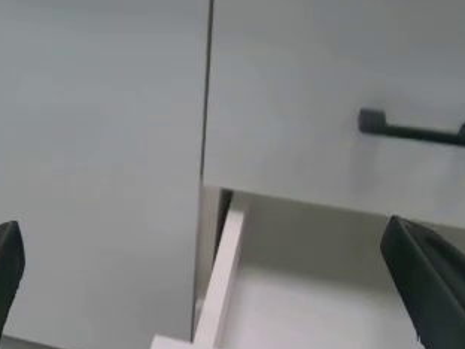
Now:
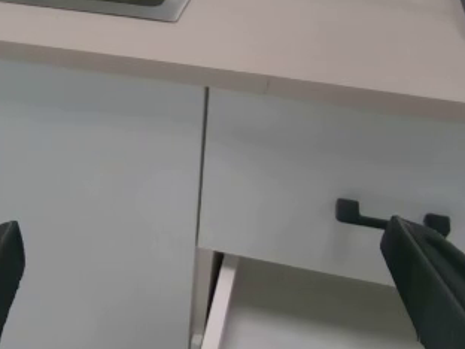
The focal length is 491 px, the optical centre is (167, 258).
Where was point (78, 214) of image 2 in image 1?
[69, 151]
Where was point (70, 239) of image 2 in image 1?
[62, 184]
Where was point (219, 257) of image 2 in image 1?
[227, 196]
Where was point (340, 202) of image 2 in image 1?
[363, 113]
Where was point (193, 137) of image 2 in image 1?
[196, 40]
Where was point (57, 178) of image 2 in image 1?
[46, 106]
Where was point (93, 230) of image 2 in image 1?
[86, 171]
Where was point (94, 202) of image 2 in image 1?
[87, 134]
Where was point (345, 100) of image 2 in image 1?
out of view
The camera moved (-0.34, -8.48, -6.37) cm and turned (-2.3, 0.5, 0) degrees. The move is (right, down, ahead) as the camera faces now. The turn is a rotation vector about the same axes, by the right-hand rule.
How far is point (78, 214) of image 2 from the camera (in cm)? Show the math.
In image 1: (69, 151)
Lens distortion: small
With the camera's turn undone = (69, 151) rotated by (2.3, -0.5, 0) degrees = (64, 130)
Parallax in y = 130 - 214 = -84 px
Pixels from centre = 130 - 258 = -128 px
Depth = (focal length × move down - pixels from centre × move ahead) / parallax = (491 × (-8.48) - (-128) × (-6.37)) / (-84) = (-4163.68 - 815.36) / (-84) = -4979.04 / (-84) = 59.3 cm
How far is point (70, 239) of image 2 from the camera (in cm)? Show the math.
In image 1: (62, 184)
Lens distortion: small
With the camera's turn undone = (62, 184) rotated by (2.3, -0.5, 0) degrees = (57, 164)
Parallax in y = 164 - 239 = -75 px
Pixels from centre = 164 - 258 = -94 px
Depth = (focal length × move down - pixels from centre × move ahead) / parallax = (491 × (-8.48) - (-94) × (-6.37)) / (-75) = (-4163.68 - 598.78) / (-75) = -4762.46 / (-75) = 63.5 cm
